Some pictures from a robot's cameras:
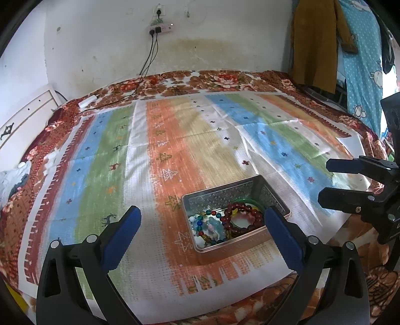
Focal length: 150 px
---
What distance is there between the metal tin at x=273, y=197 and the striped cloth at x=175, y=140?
32.7 cm
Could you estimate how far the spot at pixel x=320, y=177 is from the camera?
32.6 cm
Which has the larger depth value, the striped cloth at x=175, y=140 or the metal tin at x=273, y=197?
The striped cloth
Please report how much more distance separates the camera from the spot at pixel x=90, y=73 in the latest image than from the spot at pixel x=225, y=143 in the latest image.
31.6 cm
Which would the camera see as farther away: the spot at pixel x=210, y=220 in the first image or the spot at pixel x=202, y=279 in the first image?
The spot at pixel x=210, y=220 in the first image
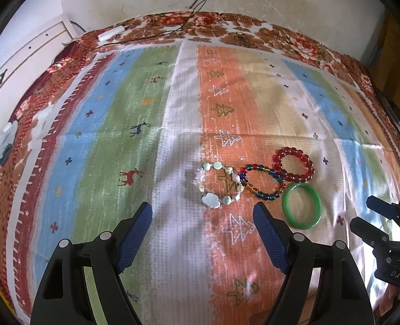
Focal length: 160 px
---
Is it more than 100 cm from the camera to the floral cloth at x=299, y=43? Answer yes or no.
No
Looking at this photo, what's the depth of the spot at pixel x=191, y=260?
15.6 cm
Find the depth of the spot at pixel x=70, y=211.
16.9 cm
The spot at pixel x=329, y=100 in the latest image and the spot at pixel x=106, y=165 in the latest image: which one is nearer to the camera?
The spot at pixel x=106, y=165 in the latest image
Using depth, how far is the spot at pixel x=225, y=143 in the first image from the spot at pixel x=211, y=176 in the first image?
14.0 cm
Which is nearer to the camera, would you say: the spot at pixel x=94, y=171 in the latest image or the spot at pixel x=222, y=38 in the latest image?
The spot at pixel x=94, y=171 in the latest image
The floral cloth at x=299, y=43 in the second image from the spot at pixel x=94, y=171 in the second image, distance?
96.9 cm
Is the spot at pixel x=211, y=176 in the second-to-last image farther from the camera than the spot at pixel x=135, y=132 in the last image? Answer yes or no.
Yes
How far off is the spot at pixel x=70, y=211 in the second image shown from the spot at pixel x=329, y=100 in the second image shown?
67.8 cm
